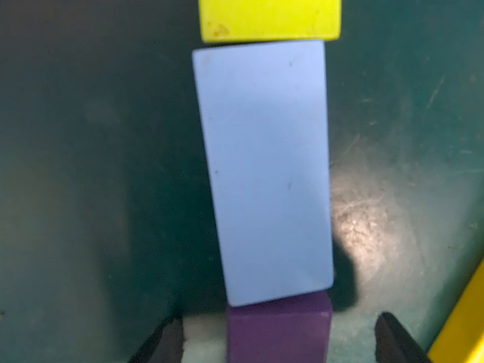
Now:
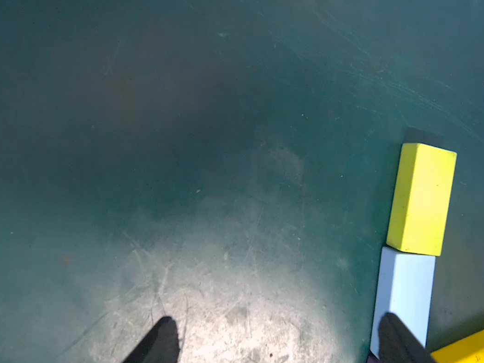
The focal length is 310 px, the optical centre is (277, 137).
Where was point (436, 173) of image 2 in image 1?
out of view
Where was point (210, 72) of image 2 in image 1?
out of view
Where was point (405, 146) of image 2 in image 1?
out of view
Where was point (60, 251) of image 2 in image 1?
out of view
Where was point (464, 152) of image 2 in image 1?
out of view
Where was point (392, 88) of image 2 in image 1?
out of view
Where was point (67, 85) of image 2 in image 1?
out of view
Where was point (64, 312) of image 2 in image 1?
out of view
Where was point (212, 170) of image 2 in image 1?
out of view
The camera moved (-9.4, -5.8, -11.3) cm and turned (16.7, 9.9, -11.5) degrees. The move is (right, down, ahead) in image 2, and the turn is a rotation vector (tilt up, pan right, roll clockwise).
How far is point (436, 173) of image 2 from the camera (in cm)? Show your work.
In image 1: out of view, so can't triangulate
Estimated depth ≈ 18.0 cm
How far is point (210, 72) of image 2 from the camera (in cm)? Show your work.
In image 1: out of view, so can't triangulate
Estimated depth ≈ 15.7 cm
